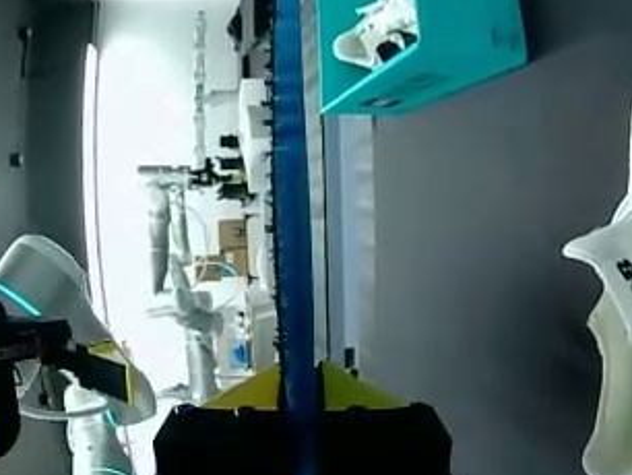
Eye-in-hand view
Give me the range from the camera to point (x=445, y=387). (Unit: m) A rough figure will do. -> around 0.63 metres
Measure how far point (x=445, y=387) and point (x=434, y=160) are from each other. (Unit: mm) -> around 353 millimetres
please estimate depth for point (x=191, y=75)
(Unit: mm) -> around 4492 millimetres
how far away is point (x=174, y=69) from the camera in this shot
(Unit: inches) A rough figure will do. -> around 176 inches
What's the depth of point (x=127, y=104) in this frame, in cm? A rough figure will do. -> around 446 centimetres
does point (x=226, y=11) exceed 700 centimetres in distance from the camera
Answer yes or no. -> no
